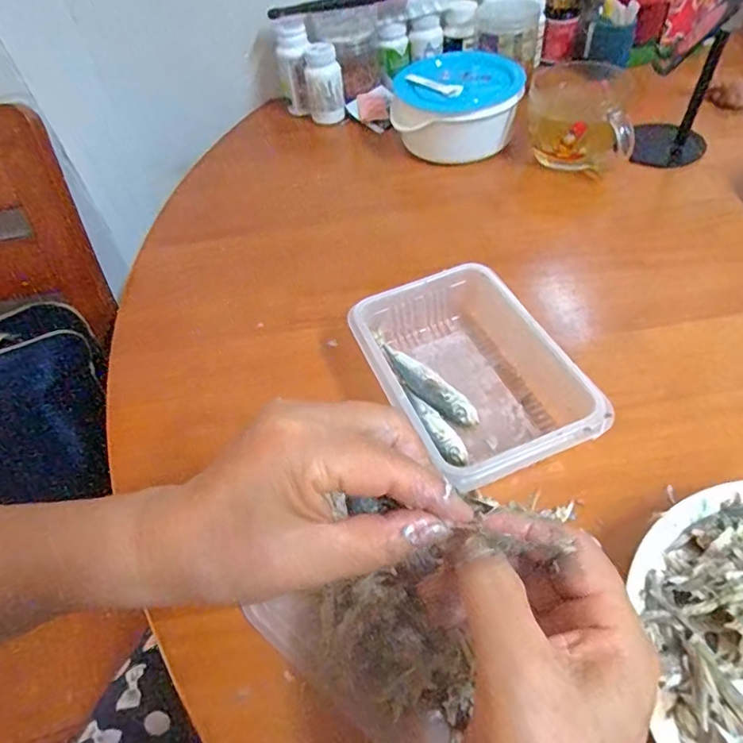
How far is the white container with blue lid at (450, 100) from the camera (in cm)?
65.0
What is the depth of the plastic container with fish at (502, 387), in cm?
39.4
